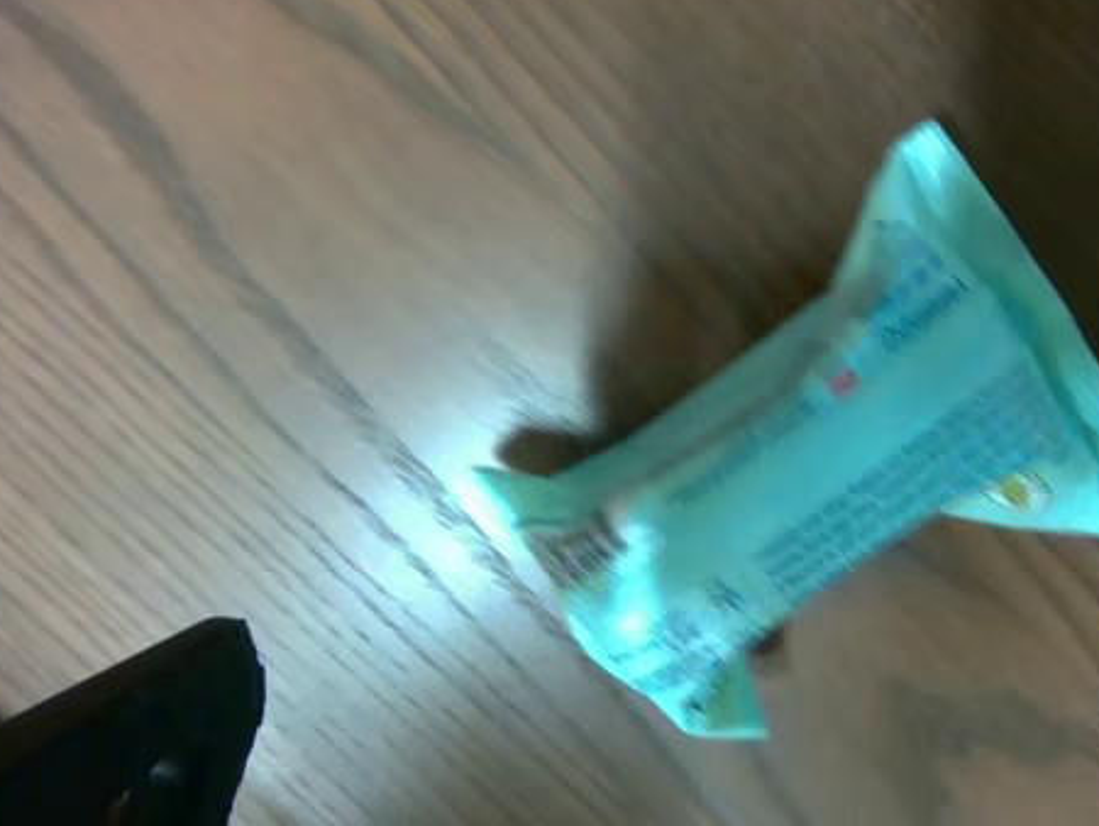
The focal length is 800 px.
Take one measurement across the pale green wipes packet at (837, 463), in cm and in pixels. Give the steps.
True size ≈ 11.0 cm
Opposite edges: (572, 630), (1068, 318)
Size in the image = √((1068 - 572)² + (630 - 318)²) = 586 px
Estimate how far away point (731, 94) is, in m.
0.169
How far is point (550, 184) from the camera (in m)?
0.175
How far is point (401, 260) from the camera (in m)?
0.180
